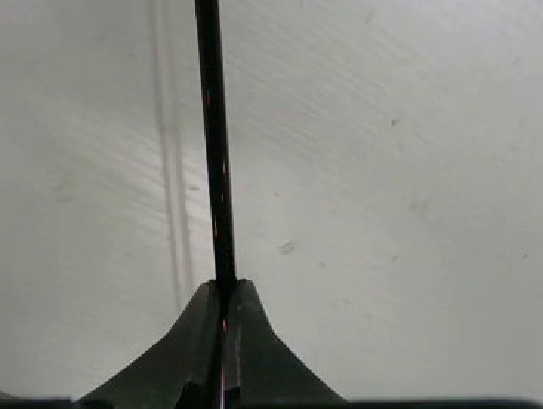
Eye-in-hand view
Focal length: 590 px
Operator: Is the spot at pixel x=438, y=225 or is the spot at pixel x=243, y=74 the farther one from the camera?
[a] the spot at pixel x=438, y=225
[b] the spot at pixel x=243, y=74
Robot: a
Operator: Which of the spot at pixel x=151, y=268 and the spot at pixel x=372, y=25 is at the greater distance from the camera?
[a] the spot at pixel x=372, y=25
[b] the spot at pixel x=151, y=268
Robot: b
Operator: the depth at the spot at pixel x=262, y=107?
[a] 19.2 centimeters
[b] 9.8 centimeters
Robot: a
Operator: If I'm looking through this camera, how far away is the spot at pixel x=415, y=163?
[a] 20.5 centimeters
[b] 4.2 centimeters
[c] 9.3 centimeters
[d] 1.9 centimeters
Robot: a
